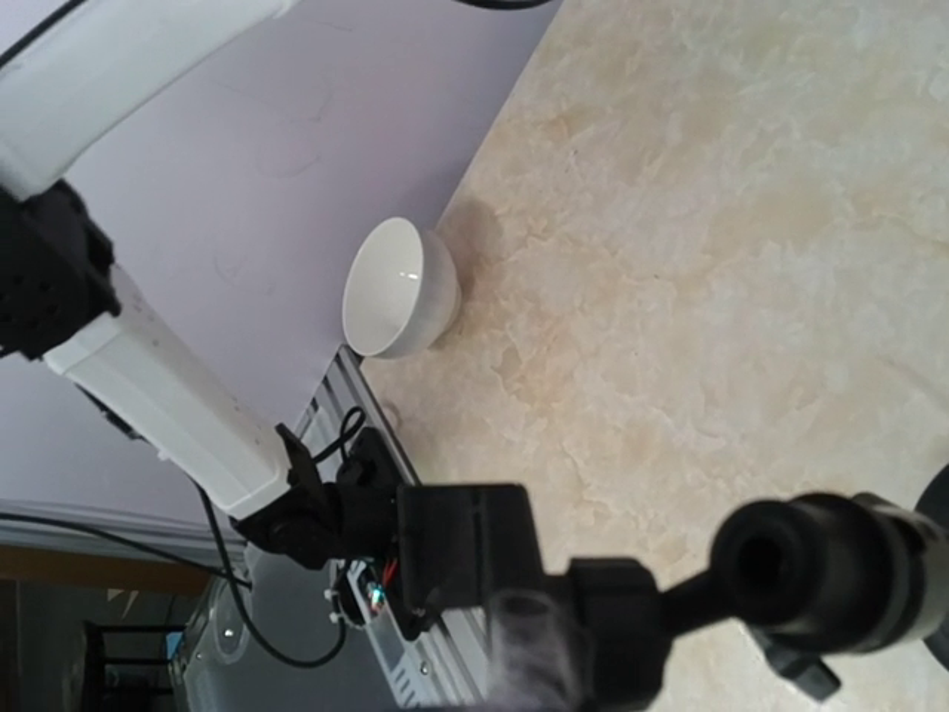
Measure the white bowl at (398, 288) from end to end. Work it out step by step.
Actual size ≈ 11.2 cm
Endpoints: (372, 357), (431, 231)
Size in the image = √((431 - 372)² + (357 - 231)²) = 139 px
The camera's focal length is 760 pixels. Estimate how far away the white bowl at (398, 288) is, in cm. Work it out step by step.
Distance = focal length · actual size / size in the image = 760 · 11.2 / 139 = 61.2 cm
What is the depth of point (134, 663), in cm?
275.2
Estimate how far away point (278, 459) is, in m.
0.513
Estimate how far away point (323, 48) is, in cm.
59.9
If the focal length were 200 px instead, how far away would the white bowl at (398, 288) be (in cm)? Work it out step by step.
Distance = focal length · actual size / size in the image = 200 · 11.2 / 139 = 16.1 cm
